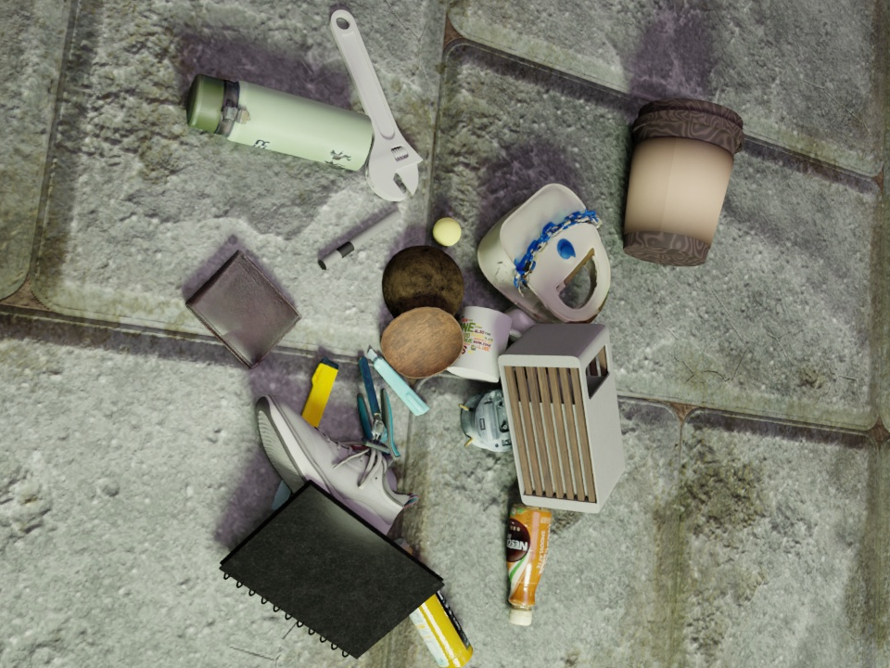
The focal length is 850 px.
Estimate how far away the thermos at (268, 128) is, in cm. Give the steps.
Edges: (187, 97), (371, 147)
True span parallel to the image plane ≈ 24.4 cm
Span in the image = √((371 - 187)² + (147 - 97)²) = 191 px
Distance from the camera = focal length · true span / span in the image = 850 · 24.4 / 191 = 108.6 cm
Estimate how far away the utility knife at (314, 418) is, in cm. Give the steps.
Edges: (330, 359), (277, 508)
True span parallel to the image plane ≈ 20.4 cm
Span in the image = √((330 - 277)² + (508 - 359)²) = 158 px
Distance from the camera = focal length · true span / span in the image = 850 · 20.4 / 158 = 109.7 cm
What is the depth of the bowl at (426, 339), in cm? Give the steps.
Edges: (380, 343), (463, 343)
True span parallel to the image plane ≈ 11.4 cm
Span in the image = 463 - 380 = 83 px
Distance from the camera = focal length · true span / span in the image = 850 · 11.4 / 83 = 116.7 cm
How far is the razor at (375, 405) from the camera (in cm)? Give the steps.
Edges: (365, 357), (378, 443)
True span parallel to the image plane ≈ 11.4 cm
Span in the image = √((378 - 365)² + (443 - 357)²) = 87 px
Distance from the camera = focal length · true span / span in the image = 850 · 11.4 / 87 = 111.4 cm
